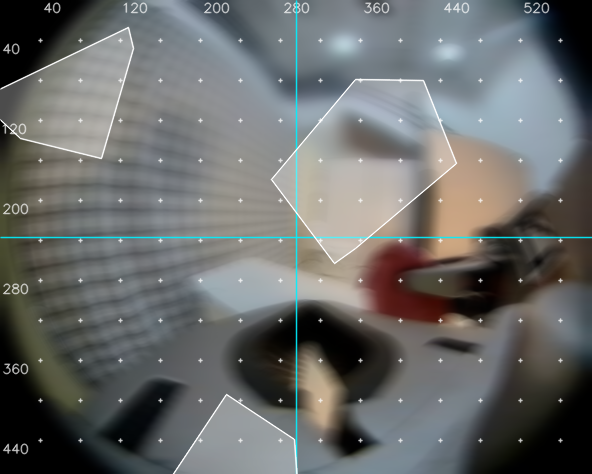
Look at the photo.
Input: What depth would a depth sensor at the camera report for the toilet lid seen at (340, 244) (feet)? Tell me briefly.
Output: It's about 5.2 feet away.
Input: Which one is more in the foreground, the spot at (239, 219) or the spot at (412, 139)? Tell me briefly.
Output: That's the spot at (239, 219).
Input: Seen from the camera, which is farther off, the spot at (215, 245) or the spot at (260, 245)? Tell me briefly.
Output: I'd go with the spot at (260, 245).
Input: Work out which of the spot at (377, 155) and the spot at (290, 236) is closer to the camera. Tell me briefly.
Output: Looks like the spot at (290, 236).
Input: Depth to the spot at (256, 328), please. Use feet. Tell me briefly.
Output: That's 0.2 feet.
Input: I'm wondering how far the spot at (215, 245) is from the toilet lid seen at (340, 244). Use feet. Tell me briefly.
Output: Around 4.2 feet, point to point.
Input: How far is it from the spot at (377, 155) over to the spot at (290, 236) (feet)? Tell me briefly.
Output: ~9.4 feet
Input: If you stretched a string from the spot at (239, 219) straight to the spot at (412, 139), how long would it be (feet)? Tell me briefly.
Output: Roughly 9.4 feet in a straight line.
